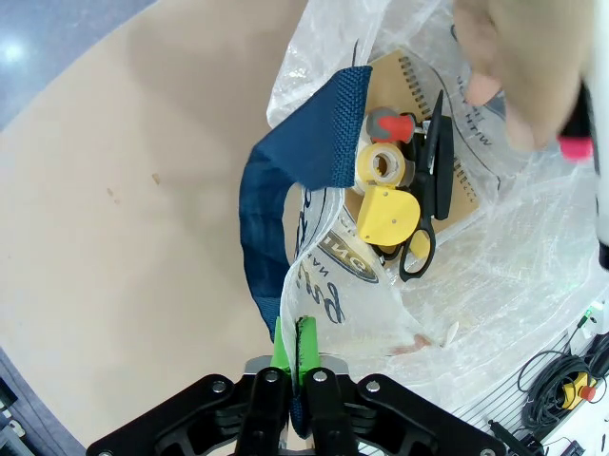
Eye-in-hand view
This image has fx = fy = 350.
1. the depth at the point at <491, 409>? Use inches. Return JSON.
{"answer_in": 20.4}
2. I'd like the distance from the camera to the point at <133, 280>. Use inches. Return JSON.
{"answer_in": 13.9}
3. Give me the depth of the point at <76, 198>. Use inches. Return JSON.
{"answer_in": 13.0}
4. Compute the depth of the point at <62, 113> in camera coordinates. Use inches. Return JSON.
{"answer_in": 12.3}
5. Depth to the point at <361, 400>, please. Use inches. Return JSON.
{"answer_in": 3.7}
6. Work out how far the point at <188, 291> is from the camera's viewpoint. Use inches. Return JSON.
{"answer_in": 14.4}
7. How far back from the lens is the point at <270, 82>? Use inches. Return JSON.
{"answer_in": 13.7}
